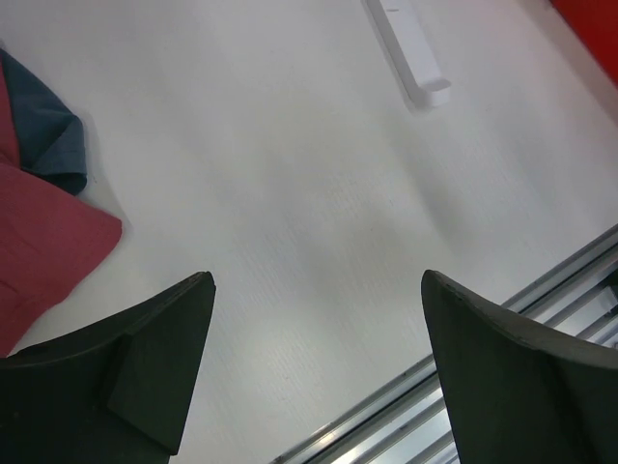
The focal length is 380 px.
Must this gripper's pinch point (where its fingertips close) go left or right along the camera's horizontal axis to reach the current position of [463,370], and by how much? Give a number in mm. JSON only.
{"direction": "right", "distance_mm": 42}

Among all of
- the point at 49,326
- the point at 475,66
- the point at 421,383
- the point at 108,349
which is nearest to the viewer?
the point at 108,349

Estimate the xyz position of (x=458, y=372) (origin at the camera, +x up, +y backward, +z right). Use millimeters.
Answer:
(-41, -110, 42)

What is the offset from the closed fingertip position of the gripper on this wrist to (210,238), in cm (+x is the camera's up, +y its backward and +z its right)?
(1.4, -16.8, -8.7)

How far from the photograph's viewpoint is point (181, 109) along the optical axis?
0.322 meters

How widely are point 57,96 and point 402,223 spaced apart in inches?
12.27

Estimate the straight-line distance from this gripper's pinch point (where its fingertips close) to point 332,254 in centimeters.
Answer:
18.7

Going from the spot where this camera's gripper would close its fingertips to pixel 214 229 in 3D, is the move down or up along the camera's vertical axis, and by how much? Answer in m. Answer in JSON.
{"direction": "up", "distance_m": 0.022}

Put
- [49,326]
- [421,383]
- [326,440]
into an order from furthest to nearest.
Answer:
[421,383], [326,440], [49,326]

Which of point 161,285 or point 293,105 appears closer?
point 161,285

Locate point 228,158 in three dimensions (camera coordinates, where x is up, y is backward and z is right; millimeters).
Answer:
(64, -326, -74)

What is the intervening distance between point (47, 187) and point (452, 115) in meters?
0.348

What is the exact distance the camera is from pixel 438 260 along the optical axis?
1.161ft

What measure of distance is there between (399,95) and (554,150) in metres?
0.177

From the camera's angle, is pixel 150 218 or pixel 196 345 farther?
pixel 150 218

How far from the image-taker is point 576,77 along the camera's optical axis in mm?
402

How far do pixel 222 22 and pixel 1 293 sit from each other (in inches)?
10.85

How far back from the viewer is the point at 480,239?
36.4 cm

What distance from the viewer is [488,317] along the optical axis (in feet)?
0.312

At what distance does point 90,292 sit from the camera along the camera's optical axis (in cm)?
29.6

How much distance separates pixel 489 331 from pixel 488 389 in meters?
0.014

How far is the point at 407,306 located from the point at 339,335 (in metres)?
0.069

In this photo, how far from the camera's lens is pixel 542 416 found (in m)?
0.069

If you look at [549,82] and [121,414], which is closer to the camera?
[121,414]

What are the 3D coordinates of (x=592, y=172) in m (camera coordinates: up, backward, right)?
(0.064, -0.396, 0.296)

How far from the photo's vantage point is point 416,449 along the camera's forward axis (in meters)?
0.335

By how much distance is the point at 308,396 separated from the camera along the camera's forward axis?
321 millimetres
